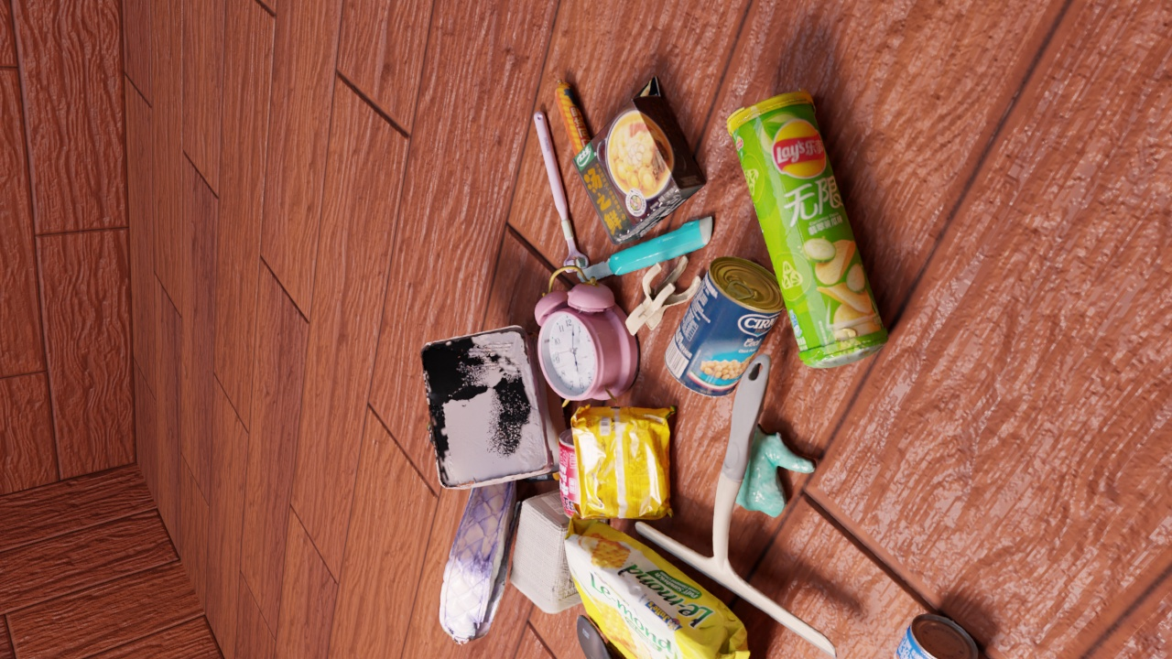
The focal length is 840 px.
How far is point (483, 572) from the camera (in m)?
1.034
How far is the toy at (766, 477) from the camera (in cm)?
78.5
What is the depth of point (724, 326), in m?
0.730
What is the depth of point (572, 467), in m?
0.933
